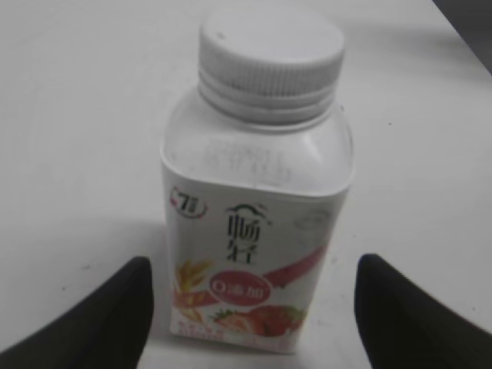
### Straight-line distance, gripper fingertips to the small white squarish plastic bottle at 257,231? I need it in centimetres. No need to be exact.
Roughly 2 cm.

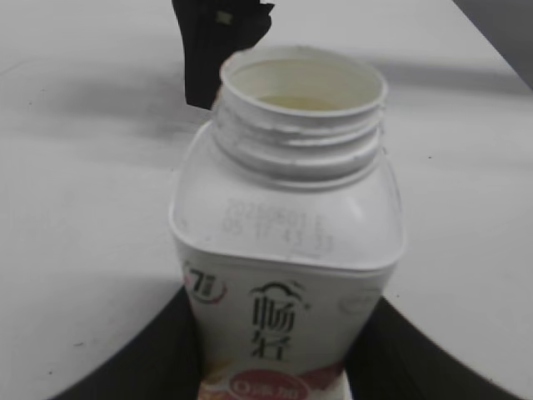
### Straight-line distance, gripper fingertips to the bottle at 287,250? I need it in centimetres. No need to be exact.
Roughly 4 cm.

